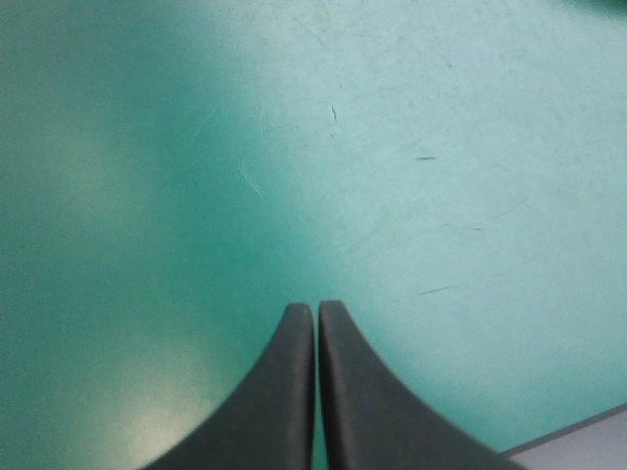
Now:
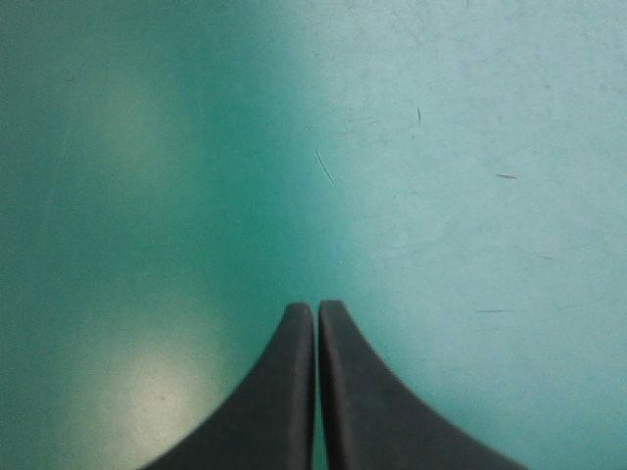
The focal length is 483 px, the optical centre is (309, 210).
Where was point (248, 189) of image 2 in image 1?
[180, 216]
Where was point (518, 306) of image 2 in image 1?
[458, 281]
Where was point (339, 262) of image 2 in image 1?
[281, 272]
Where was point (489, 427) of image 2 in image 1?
[450, 404]
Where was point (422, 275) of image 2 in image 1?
[363, 269]
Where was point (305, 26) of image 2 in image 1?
[210, 45]
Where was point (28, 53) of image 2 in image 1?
out of view
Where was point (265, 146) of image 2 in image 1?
[189, 170]
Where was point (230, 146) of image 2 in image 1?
[155, 176]
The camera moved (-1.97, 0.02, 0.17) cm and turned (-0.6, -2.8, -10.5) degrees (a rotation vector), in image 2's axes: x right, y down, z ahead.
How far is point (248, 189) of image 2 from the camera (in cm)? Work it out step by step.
Same point in image 1: (180, 216)
Lens distortion: small
With the camera's turn undone = (180, 216) rotated by (0.6, 2.8, 10.5) degrees = (206, 190)
Parallax in x = 206 - 248 = -42 px
Pixels from centre = 206 - 309 = -103 px
Depth = (focal length * move right - pixels from centre * move ahead) / parallax = (483 * (-1.97) - (-103) * 0.17) / (-42) = (-951.51 - (-17.51)) / (-42) = -934 / (-42) = 22.2 cm
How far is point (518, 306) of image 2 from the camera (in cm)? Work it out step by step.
Same point in image 1: (458, 281)
Lens distortion: small
With the camera's turn undone = (458, 281) rotated by (0.6, 2.8, 10.5) degrees = (469, 305)
Parallax in x = 469 - 518 = -49 px
Pixels from centre = 469 - 309 = 160 px
Depth = (focal length * move right - pixels from centre * move ahead) / parallax = (483 * (-1.97) - 160 * 0.17) / (-49) = (-951.51 - 27.2) / (-49) = -978.71 / (-49) = 20.0 cm
